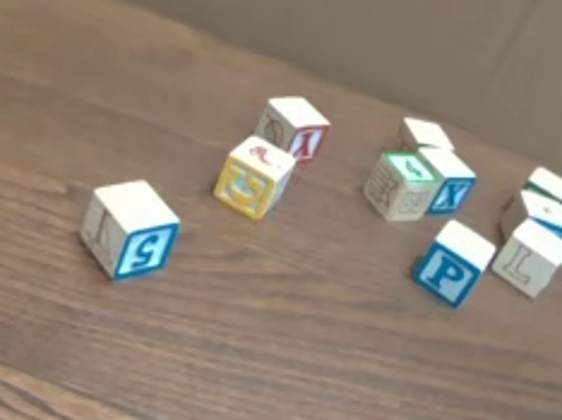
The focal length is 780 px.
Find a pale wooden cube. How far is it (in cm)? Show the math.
Pixel: (130, 229)
Edges: (97, 189), (160, 268)
Apparent size = sqrt((160 - 97)^2 + (268 - 189)^2) = 101 px
Real size: about 4.7 cm
Distance = focal length * real size / apparent size = 780 * 4.7 / 101 = 36.3 cm
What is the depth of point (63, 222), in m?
0.375
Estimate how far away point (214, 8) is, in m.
0.630
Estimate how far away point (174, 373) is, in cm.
32.0
